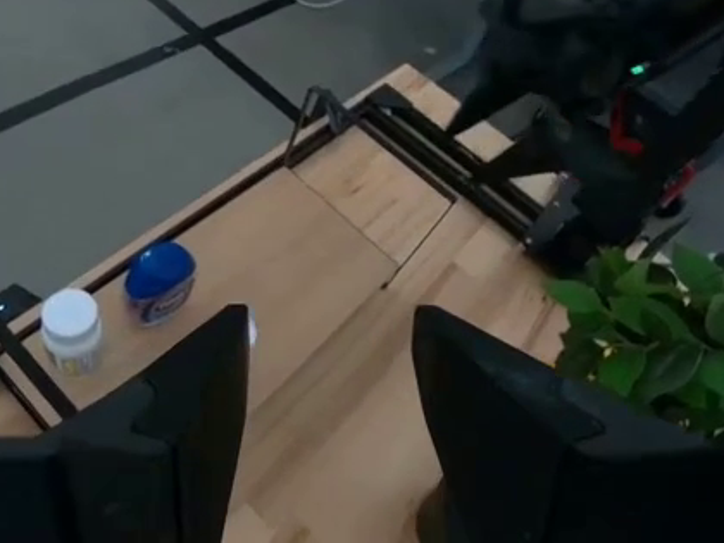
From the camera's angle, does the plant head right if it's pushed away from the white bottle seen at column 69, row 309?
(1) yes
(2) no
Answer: 1
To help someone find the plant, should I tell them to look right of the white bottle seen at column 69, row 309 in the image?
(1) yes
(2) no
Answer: 1
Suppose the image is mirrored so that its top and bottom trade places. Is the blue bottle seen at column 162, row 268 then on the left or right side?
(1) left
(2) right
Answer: 1
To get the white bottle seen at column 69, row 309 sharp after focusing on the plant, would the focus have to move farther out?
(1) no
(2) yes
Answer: 2
